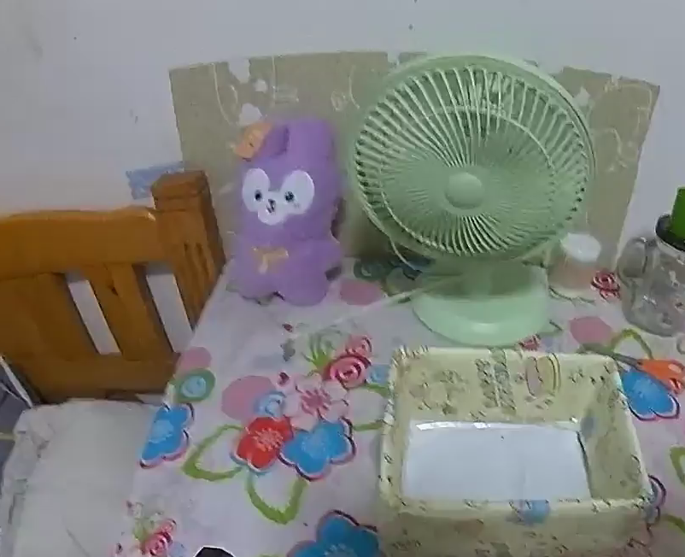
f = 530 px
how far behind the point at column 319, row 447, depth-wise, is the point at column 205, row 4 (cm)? approx. 8.0 centimetres
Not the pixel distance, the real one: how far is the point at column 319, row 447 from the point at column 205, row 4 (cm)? approx. 53.2 centimetres
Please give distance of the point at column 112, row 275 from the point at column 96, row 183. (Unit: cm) approx. 14.9 centimetres
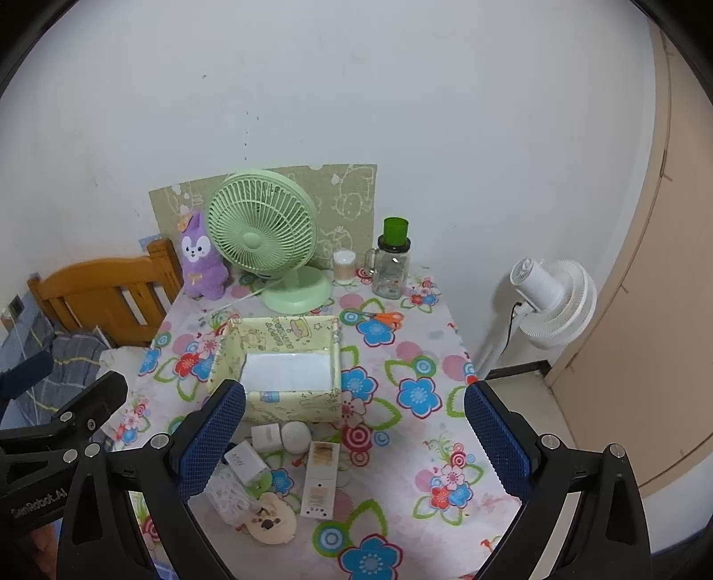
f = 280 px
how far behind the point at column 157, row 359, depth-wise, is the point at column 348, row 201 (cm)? approx. 14.8 centimetres
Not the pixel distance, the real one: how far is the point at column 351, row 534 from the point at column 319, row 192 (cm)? approx. 69.0 centimetres
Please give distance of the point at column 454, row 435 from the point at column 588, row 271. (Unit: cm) approx. 102.1 centimetres
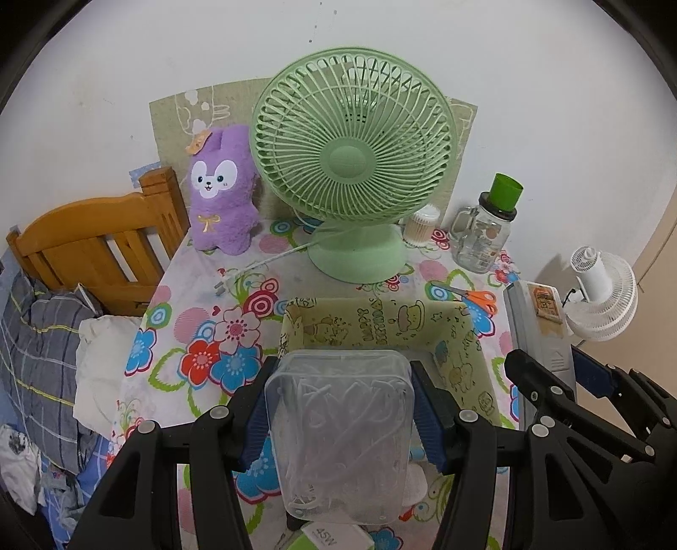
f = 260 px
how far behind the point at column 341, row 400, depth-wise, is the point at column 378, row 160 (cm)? approx. 12.6 centimetres
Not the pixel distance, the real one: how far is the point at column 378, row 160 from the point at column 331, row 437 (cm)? approx. 22.8 centimetres
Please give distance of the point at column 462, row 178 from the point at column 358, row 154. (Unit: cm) approx. 35.8 centimetres
